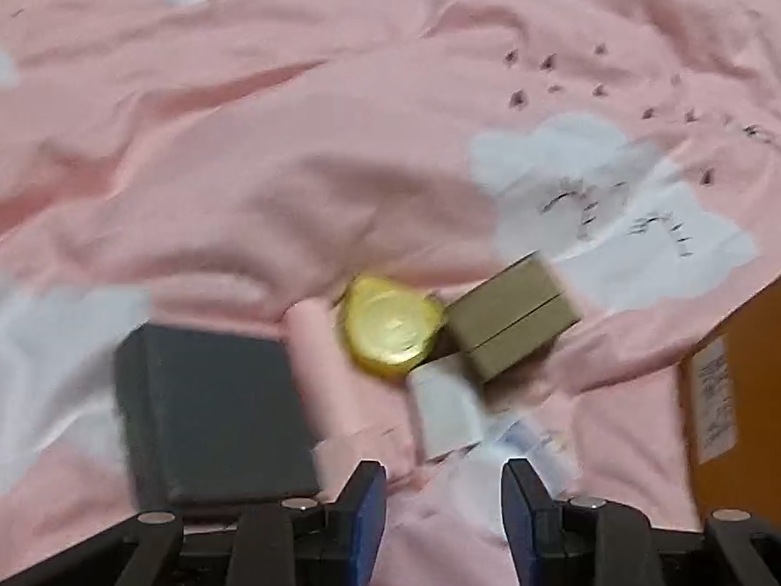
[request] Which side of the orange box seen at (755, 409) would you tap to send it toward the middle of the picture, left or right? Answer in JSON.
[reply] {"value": "right"}
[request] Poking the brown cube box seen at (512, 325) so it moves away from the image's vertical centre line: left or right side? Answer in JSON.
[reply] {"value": "left"}
